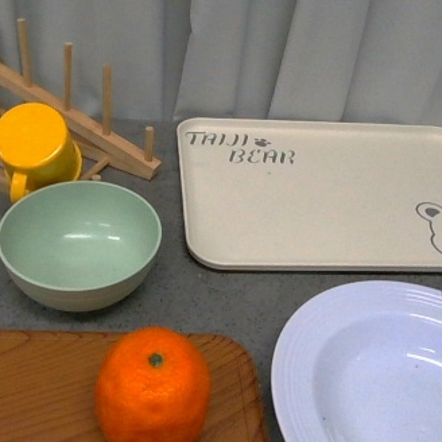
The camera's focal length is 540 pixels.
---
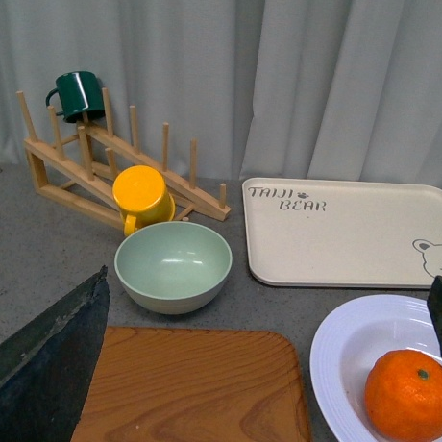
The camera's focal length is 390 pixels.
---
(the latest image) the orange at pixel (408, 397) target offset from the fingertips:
Right by 135 millimetres, down by 215 millimetres, forward by 116 millimetres.
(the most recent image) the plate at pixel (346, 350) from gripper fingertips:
334 millimetres.
